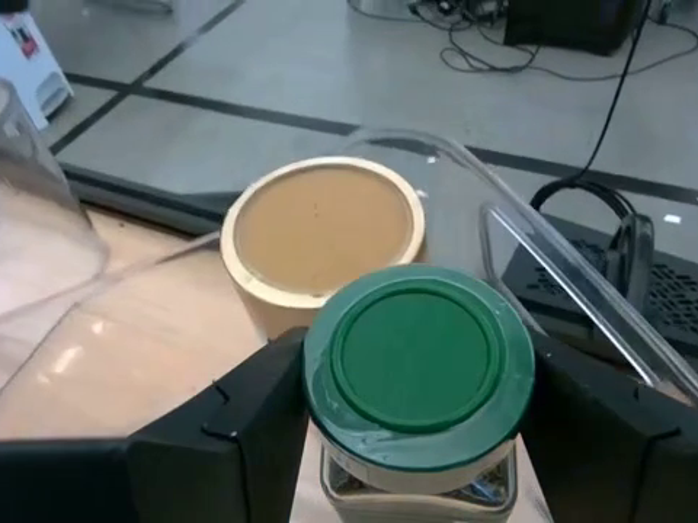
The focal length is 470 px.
how wide would u say the green-lidded jar located at (419, 350) is
In centimeters, please. Digits only.
4.1

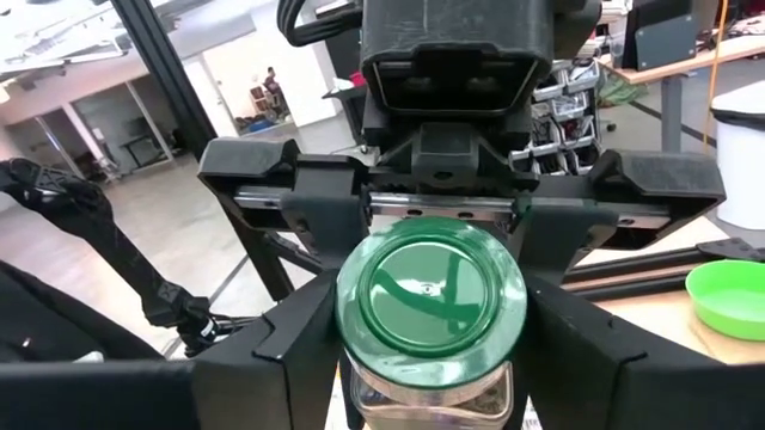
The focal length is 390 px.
how wide would u say the green lid is
In centimeters, please. Digits only.
4.1

